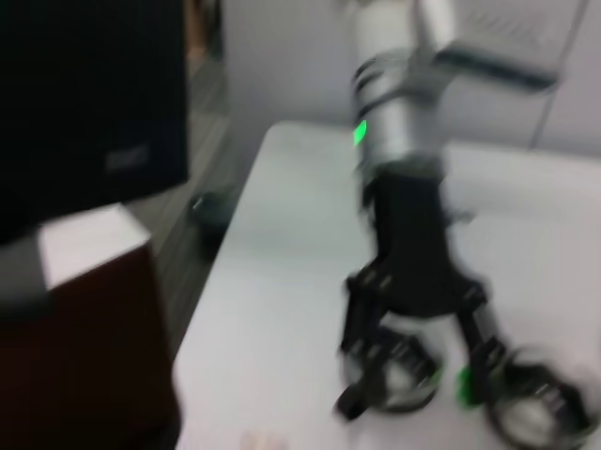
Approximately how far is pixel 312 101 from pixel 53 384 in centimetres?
56.0

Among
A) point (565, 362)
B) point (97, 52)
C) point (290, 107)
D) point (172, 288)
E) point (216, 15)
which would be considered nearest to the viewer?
point (565, 362)

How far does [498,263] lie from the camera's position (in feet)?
1.746

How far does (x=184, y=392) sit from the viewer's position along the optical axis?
42.7 centimetres

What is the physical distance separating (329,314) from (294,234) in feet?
0.330

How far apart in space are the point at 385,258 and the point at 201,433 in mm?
187

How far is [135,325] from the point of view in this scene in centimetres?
92.6

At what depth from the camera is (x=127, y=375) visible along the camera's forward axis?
3.186 ft

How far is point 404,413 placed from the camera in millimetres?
416

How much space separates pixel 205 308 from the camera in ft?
1.587

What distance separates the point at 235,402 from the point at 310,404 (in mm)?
55

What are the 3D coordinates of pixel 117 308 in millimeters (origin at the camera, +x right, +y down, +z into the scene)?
(-288, 124, 876)

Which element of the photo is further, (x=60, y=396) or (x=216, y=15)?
(x=216, y=15)

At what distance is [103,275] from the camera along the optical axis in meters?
0.812

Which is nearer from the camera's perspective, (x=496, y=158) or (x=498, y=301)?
(x=498, y=301)

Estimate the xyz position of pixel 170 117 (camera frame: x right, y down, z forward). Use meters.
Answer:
(-0.164, -0.134, 0.689)

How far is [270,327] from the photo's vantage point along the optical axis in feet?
1.547

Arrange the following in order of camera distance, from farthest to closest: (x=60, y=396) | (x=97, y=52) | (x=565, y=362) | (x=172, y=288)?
(x=172, y=288), (x=60, y=396), (x=97, y=52), (x=565, y=362)

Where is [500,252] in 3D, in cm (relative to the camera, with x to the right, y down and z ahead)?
(18.5, 2.3, 54.2)

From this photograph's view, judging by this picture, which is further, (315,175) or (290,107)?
(290,107)

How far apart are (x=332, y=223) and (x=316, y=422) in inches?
8.34

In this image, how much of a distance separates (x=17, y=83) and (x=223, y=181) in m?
1.201

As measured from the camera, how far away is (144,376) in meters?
1.009
